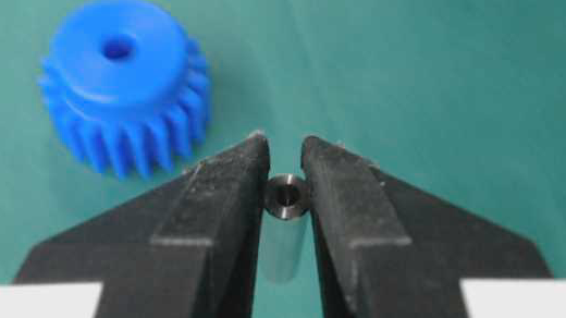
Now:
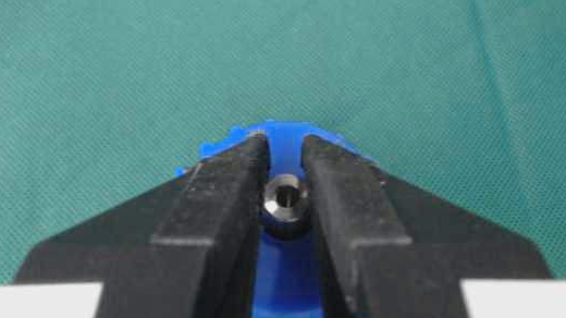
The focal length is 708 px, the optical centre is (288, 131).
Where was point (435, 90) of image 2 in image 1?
[238, 6]
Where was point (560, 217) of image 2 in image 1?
[328, 69]
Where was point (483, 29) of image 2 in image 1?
out of view
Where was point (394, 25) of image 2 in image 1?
out of view
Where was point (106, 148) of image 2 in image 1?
[14, 64]
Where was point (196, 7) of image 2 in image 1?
out of view
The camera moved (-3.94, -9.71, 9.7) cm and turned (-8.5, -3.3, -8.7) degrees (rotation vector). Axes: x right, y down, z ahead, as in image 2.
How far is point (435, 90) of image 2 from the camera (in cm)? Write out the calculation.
Match in image 1: (238, 6)
Lens distortion: small
Corrected for the turn = (238, 6) rotated by (8.5, 3.3, 8.7) degrees = (306, -109)
Parallax in y = -109 − 90 = -199 px
Pixels from centre = -109 − 131 = -240 px
Depth = (focal length × move down − pixels from centre × move ahead) / parallax = (708 × (-9.71) − (-240) × 9.7) / (-199) = (-6874.68 − (-2328)) / (-199) = -4546.68 / (-199) = 22.8 cm
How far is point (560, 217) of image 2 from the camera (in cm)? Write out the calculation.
Match in image 1: (328, 69)
Lens distortion: small
Corrected for the turn = (328, 69) rotated by (8.5, 3.3, 8.7) degrees = (388, -29)
Parallax in y = -29 − 217 = -246 px
Pixels from centre = -29 − 131 = -160 px
Depth = (focal length × move down − pixels from centre × move ahead) / parallax = (708 × (-9.71) − (-160) × 9.7) / (-246) = (-6874.68 − (-1552)) / (-246) = -5322.68 / (-246) = 21.6 cm
